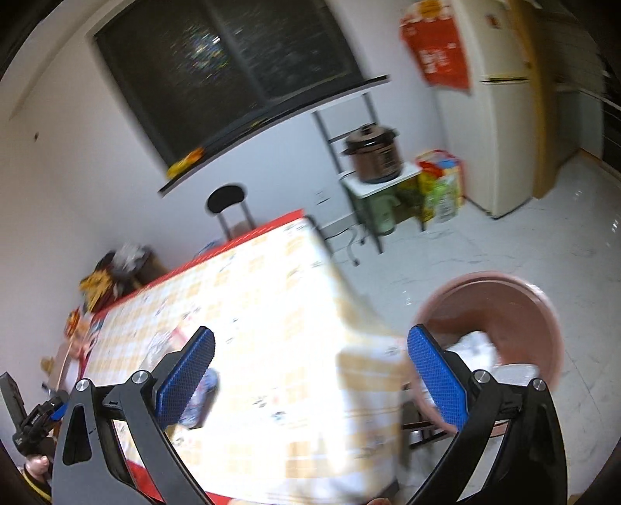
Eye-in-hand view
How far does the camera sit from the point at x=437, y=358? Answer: I'd say 0.079 m.
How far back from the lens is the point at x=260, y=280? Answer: Depth: 0.496 m.
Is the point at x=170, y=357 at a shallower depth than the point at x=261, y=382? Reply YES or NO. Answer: YES
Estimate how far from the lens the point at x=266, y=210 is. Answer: Its depth is about 1.507 m.
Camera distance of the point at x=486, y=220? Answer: Somewhere near 1.196 m.
